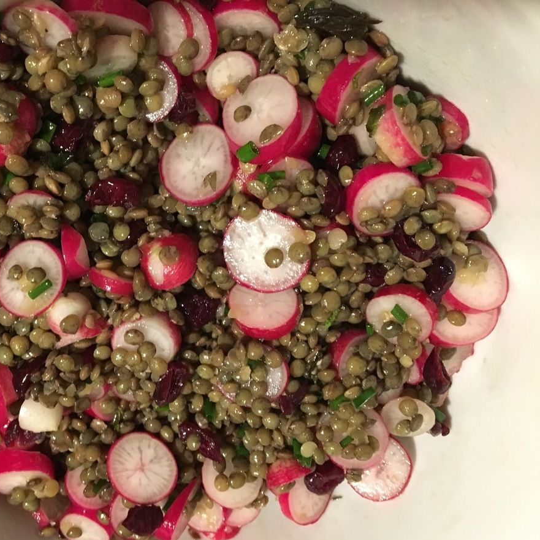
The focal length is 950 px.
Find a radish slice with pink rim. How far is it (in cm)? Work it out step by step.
Location: (198, 165)
Edges: (180, 200), (217, 126)
Apparent size = sqrt((217 - 180)**2 + (200 - 126)**2) = 83 px
Real size ~ 2.3 cm
Distance from the camera = focal length * real size / apparent size = 950 * 2.3 / 83 = 26.3 cm
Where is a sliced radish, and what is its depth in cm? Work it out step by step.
Location: (256, 247)
Edges: (233, 219), (294, 285)
Apparent size = sqrt((294 - 233)**2 + (285 - 219)**2) = 90 px
Real size ~ 2.6 cm
Distance from the camera = focal length * real size / apparent size = 950 * 2.6 / 90 = 27.4 cm
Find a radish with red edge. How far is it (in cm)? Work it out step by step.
Location: (265, 115)
Edges: (250, 161), (281, 76)
Apparent size = sqrt((281 - 250)**2 + (161 - 76)**2) = 90 px
Real size ~ 2.5 cm
Distance from the camera = focal length * real size / apparent size = 950 * 2.5 / 90 = 26.4 cm
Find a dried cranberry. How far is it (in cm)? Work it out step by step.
Location: (113, 192)
Edges: (85, 194), (138, 192)
Apparent size = sqrt((138 - 85)**2 + (194 - 192)**2) = 53 px
Real size ~ 1.5 cm
Distance from the camera = focal length * real size / apparent size = 950 * 1.5 / 53 = 26.9 cm
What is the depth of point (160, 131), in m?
0.269
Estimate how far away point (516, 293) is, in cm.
26.8
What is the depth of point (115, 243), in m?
0.273
